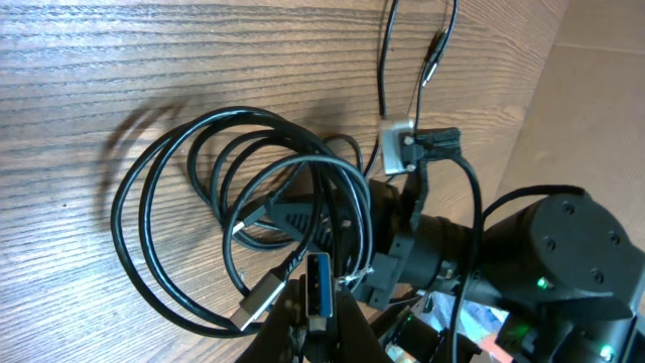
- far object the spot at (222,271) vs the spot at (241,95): spot at (222,271)
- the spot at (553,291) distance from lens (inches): 7.2
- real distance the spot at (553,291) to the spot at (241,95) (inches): 8.7
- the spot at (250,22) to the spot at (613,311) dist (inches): 10.5
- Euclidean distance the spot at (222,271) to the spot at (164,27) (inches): 6.9
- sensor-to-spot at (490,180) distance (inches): 33.1
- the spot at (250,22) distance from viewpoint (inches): 7.8
